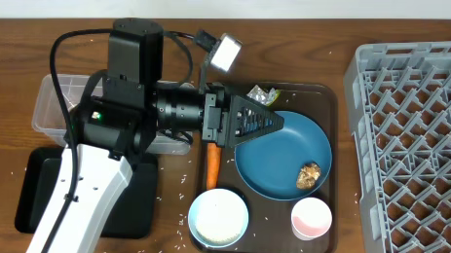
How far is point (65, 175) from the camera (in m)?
0.453
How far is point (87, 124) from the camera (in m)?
0.474
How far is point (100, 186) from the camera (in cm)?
45.0
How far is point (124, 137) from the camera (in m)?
0.467
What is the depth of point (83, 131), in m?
0.470
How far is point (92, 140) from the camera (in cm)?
46.6
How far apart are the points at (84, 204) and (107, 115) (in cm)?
10.2
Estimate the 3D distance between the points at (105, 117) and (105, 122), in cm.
0.6
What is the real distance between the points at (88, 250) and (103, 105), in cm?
15.8
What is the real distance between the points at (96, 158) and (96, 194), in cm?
3.9
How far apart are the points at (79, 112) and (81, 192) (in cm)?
9.3
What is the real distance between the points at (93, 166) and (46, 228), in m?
0.075
